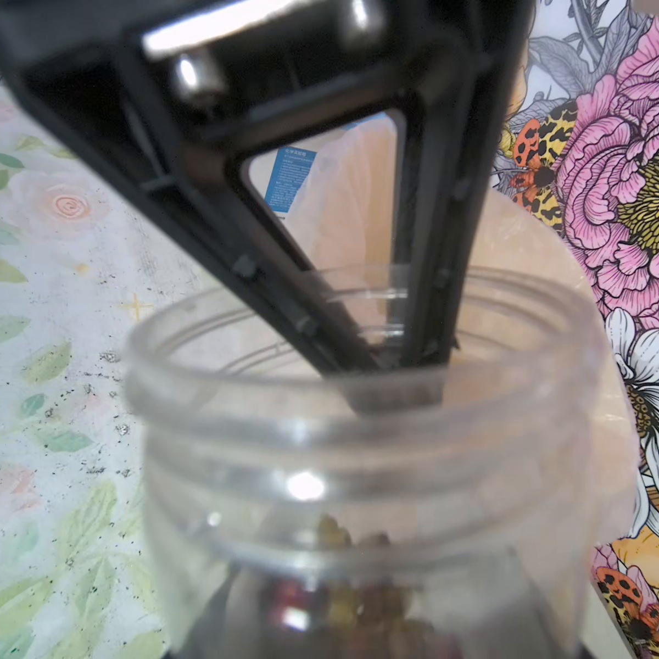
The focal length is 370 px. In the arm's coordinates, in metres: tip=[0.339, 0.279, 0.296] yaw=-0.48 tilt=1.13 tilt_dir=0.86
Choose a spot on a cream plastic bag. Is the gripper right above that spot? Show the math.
Cream plastic bag: at (340, 218)
Spot straight below the gripper: (223, 601)
Offset right in the picture ~ -0.013 m (measured in the arm's xy plane; from this camera angle, the point appears right of the landing spot)
Offset up in the picture ~ 0.140 m
Picture right, in the arm's axes = (cos(yaw), sin(yaw)) = (cos(-0.48), sin(-0.48)) = (0.887, -0.462)
Picture up, in the arm's axes = (-sin(yaw), cos(yaw)) = (0.462, 0.887)
Move = offset right * picture right + offset up * picture up = -0.013 * (0.887, -0.462) + 0.140 * (0.462, 0.887) = (0.053, 0.130) m
New position = tip + move = (0.339, 0.279) + (0.053, 0.130) = (0.392, 0.409) m
Length of the move = sqrt(0.053**2 + 0.130**2) = 0.140 m
Lined up (within 0.02 m)? 0.140 >= 0.02, so no
